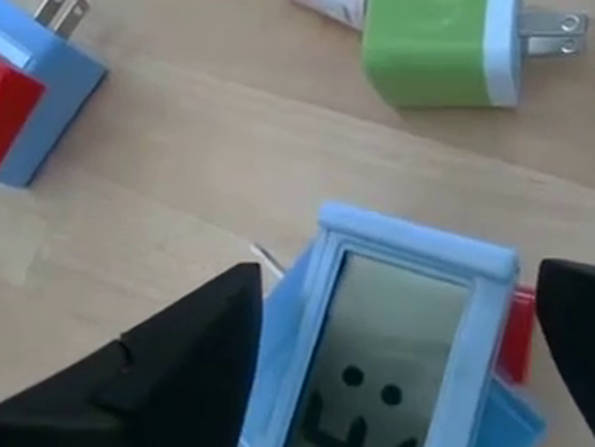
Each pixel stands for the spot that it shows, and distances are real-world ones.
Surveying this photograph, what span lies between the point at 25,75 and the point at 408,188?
12.4 centimetres

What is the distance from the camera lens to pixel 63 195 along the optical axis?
0.731ft

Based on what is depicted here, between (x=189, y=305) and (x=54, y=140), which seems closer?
(x=189, y=305)

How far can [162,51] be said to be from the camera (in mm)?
220

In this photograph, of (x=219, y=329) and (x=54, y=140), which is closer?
(x=219, y=329)

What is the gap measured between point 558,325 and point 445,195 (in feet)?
0.25

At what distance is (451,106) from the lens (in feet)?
0.54

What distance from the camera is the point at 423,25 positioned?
0.482ft

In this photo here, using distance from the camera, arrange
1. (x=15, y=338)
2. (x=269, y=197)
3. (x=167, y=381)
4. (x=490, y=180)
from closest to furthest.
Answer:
(x=167, y=381)
(x=490, y=180)
(x=269, y=197)
(x=15, y=338)

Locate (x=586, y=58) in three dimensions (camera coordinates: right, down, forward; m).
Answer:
(0.081, -0.046, 0.159)

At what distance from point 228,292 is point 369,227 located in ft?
0.09

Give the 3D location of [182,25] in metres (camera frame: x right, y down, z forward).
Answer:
(-0.041, -0.072, 0.218)

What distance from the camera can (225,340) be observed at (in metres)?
0.08

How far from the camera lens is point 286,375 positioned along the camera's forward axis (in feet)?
0.34

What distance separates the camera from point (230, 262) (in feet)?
0.62

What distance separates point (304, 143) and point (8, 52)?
0.10m

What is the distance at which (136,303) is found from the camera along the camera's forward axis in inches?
7.92

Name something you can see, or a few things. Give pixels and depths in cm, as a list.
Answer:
- grey display (364, 366): 10.0 cm
